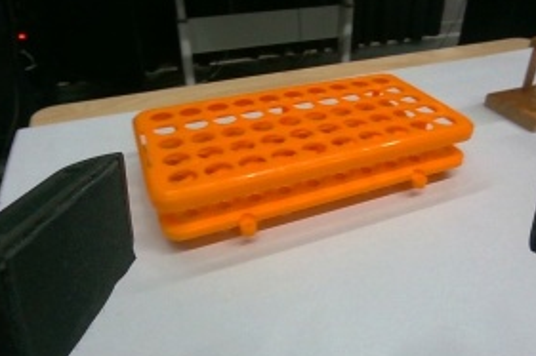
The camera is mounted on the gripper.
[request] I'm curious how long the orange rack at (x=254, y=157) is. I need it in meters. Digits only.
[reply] 0.238
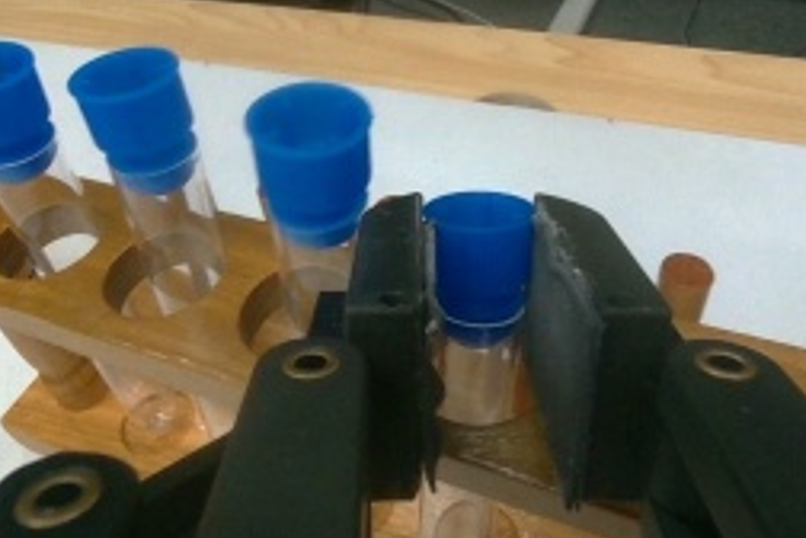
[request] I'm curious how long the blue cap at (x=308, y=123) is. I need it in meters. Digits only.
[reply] 0.020
